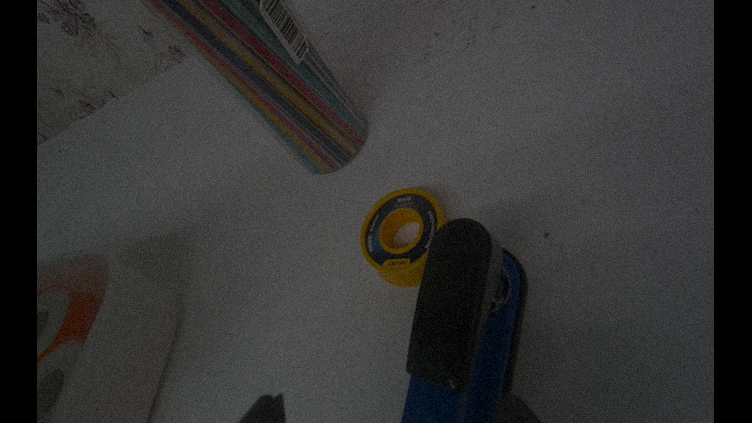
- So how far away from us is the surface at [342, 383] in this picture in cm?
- ~21 cm.
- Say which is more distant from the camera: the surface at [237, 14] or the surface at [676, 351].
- The surface at [237, 14].
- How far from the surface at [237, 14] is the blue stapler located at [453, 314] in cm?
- ~18 cm.
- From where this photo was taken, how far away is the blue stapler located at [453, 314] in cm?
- ~14 cm.
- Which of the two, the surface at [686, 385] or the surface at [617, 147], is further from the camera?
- The surface at [617, 147].
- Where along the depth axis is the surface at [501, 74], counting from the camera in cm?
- ~26 cm.
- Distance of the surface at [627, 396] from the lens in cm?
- ~15 cm.
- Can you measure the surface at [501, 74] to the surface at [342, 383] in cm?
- ~23 cm.
